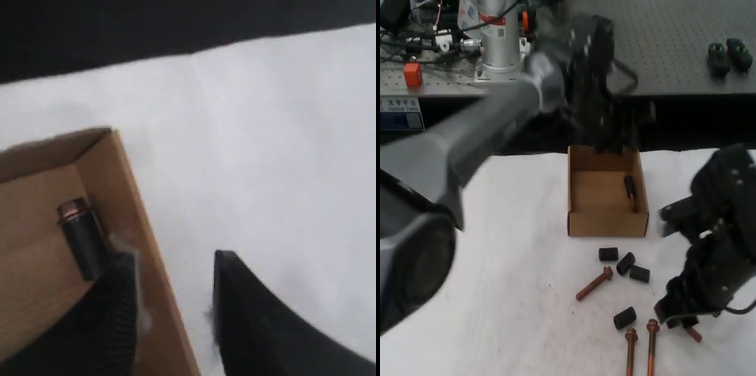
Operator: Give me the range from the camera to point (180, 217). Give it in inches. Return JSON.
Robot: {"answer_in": 9.5}
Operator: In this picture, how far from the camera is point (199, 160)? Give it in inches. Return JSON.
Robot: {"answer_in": 10.1}
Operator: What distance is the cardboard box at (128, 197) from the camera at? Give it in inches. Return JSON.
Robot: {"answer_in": 6.5}
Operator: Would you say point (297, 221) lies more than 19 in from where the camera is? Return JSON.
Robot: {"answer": false}
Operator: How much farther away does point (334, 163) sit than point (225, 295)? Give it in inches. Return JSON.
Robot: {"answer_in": 9.1}
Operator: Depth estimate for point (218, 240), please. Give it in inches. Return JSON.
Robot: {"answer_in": 10.0}
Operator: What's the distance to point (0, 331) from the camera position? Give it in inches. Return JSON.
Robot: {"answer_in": 6.9}
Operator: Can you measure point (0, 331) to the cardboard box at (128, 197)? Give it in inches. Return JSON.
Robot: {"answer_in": 3.3}
